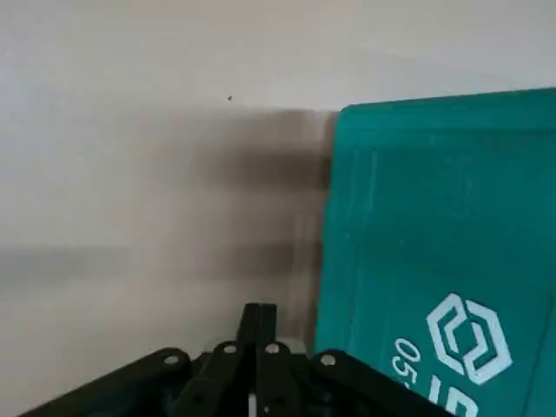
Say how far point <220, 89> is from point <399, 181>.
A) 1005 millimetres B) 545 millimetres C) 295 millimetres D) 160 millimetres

D) 160 millimetres

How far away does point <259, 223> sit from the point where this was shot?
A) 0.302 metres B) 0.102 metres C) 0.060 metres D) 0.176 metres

A) 0.302 metres

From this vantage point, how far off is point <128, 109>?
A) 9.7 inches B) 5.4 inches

A) 9.7 inches

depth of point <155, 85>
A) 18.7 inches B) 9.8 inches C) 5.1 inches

B) 9.8 inches

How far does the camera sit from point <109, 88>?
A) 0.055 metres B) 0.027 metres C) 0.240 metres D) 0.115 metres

C) 0.240 metres

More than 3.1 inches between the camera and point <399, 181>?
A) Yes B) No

A) Yes

